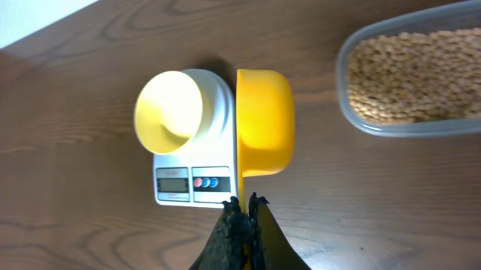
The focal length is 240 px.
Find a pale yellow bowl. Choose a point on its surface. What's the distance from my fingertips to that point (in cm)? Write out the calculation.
Where the fingertips would meet: pixel (237, 223), depth ≈ 9.5 cm
Pale yellow bowl: pixel (170, 104), depth ≈ 39.0 cm
Ahead = object depth - fingertip depth = 39.0 - 9.5 = 29.5 cm
Right of the fingertips ≈ -10.7 cm
Down from the fingertips ≈ -8.1 cm
Straight-line distance = √(ahead² + right² + down²) = √(29.5² + (-10.7)² + (-8.1)²) = 32.4 cm
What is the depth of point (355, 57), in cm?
25.8
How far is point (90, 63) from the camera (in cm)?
57.2
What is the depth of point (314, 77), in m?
0.344
